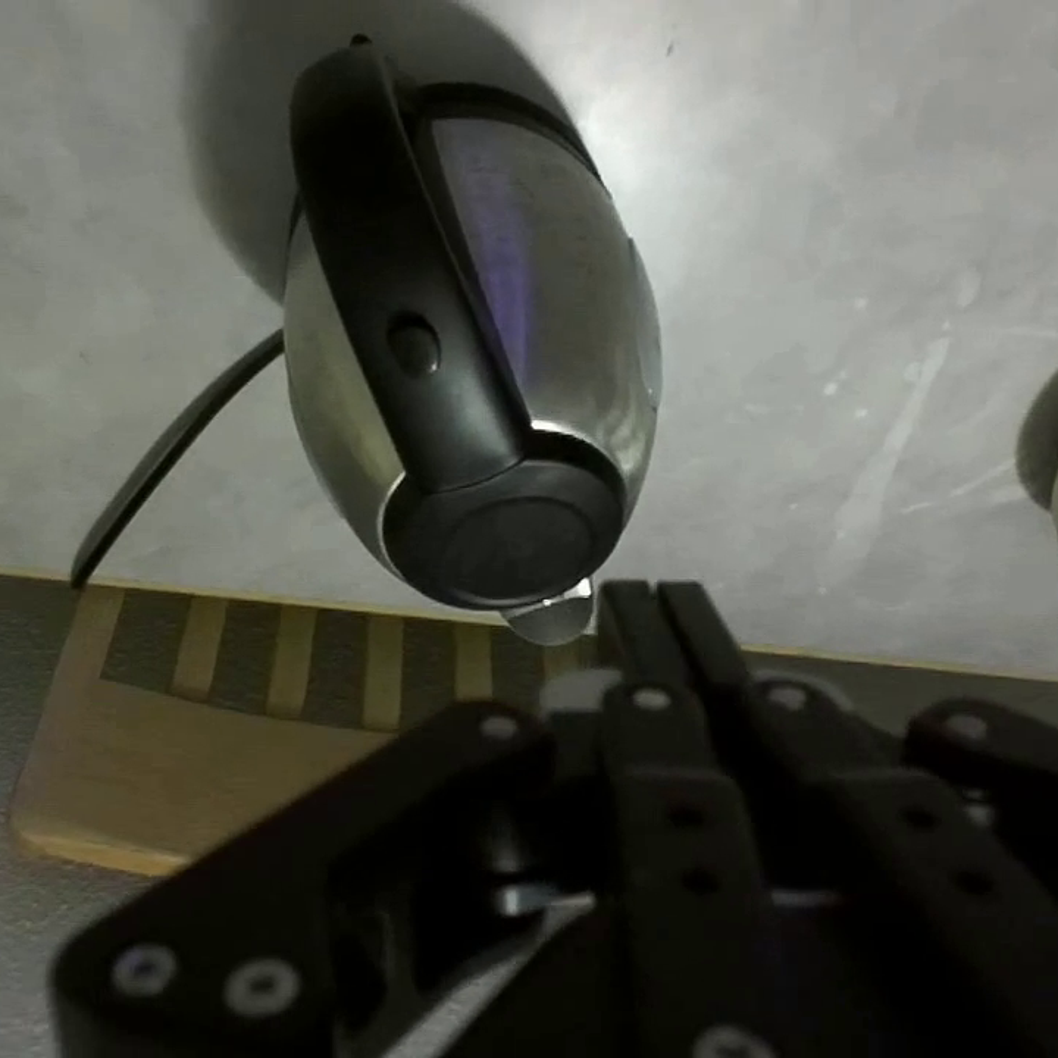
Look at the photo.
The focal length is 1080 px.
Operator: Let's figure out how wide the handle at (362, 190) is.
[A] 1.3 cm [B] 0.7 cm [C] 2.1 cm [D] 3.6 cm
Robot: D
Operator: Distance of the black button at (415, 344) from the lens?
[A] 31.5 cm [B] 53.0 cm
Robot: A
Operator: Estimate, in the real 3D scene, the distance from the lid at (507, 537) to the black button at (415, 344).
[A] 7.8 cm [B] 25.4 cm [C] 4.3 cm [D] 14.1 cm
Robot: A
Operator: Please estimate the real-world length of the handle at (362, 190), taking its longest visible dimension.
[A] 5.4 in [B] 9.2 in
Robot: A
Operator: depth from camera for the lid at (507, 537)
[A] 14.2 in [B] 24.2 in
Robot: A
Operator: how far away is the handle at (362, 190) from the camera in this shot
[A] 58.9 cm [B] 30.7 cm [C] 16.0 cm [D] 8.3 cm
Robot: B
